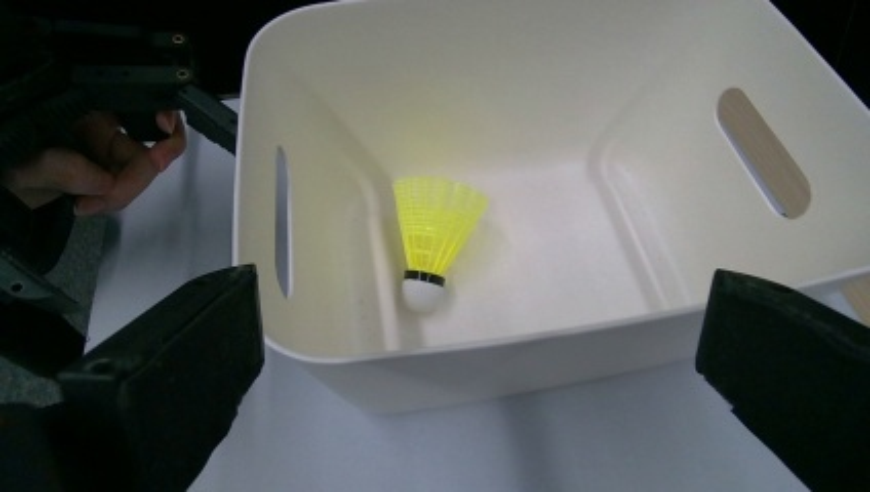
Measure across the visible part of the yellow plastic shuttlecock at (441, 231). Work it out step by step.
Actual size ≈ 7.6 cm
Endpoints: (441, 179), (441, 300)
Apparent size = 300 - 179 = 121 px
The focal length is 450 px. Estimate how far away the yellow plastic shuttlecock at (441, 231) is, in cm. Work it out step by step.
Depth = focal length * actual size / apparent size = 450 * 7.6 / 121 = 28.3 cm
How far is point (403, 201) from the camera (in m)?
0.283
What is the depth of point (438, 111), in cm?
30.0
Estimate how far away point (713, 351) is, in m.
0.083
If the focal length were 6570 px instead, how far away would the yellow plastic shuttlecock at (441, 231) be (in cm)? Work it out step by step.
Depth = focal length * actual size / apparent size = 6570 * 7.6 / 121 = 412.7 cm
